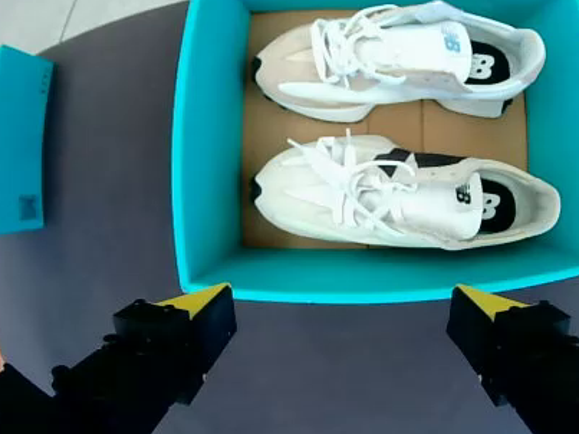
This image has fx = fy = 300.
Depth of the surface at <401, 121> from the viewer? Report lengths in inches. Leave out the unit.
12.1
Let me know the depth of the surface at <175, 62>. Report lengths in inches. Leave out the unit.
13.6
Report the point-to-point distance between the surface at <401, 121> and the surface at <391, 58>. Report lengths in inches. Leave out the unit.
3.8
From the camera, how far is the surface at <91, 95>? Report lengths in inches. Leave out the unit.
14.8
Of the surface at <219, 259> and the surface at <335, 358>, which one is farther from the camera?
surface at <335, 358>
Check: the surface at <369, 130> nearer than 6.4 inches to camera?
no
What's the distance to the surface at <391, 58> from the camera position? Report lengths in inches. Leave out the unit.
8.7
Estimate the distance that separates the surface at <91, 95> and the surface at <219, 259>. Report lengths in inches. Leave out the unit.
13.7
